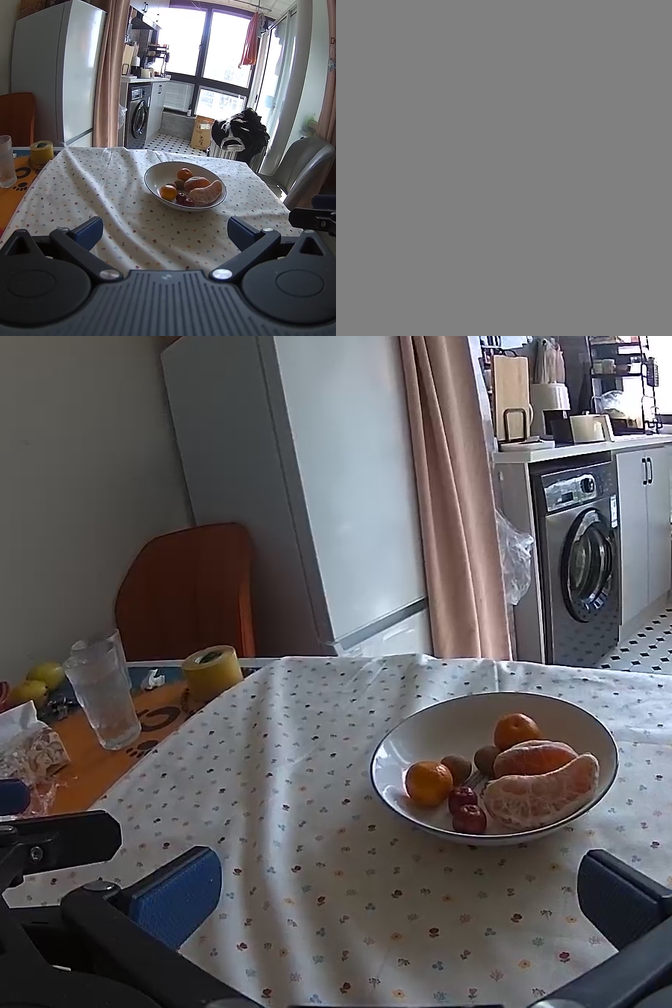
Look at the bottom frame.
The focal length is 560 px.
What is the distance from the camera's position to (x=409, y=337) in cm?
119.7

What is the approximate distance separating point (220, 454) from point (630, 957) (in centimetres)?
143.9

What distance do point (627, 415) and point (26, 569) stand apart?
2.586 metres

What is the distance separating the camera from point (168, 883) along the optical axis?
10.4 cm

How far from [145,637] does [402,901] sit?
4.074ft

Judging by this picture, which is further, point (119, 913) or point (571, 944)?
point (571, 944)

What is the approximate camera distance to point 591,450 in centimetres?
177.0

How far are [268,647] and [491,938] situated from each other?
117.4 centimetres

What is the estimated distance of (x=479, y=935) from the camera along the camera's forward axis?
32.5cm

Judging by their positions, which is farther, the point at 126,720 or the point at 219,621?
the point at 219,621

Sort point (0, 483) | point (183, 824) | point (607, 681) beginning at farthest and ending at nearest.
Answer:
1. point (0, 483)
2. point (607, 681)
3. point (183, 824)

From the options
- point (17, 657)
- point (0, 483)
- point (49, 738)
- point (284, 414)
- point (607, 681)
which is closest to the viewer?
point (607, 681)

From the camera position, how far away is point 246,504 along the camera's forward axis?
4.320 ft

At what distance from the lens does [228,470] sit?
52.17 inches

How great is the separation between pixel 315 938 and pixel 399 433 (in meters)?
1.226

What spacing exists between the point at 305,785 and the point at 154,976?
1.535ft

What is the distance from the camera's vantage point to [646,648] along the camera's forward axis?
7.040ft

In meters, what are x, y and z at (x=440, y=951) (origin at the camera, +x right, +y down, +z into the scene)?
(0.065, 0.180, 0.321)

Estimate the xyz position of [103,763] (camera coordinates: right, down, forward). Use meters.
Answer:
(-0.296, 0.109, 0.655)

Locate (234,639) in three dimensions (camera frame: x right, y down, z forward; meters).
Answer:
(-0.239, -0.076, 1.290)

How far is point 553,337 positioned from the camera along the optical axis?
2422 mm

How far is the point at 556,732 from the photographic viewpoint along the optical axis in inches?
18.75

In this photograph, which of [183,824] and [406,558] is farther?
[406,558]
